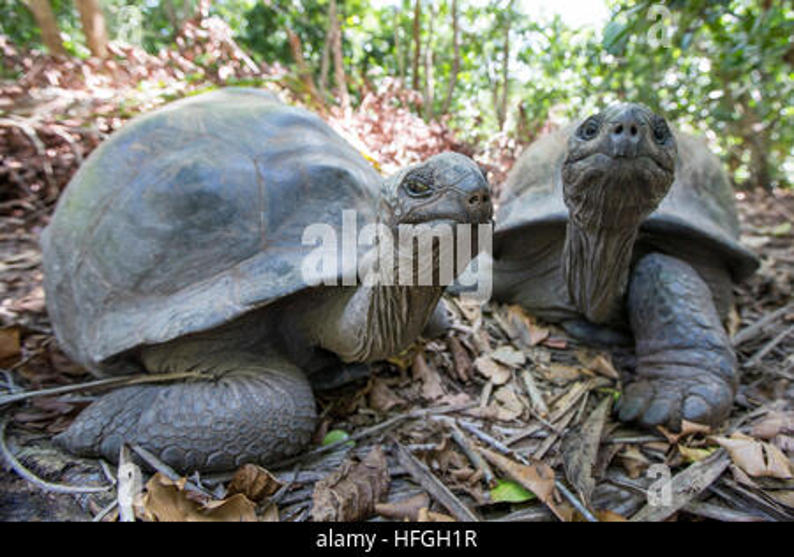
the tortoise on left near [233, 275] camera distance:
105.7 cm.
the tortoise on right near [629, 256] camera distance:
118.6 cm.
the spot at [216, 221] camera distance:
110.7 cm.
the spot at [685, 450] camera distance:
105.6 cm.
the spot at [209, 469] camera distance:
98.8 cm.
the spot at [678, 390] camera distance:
114.2 cm.
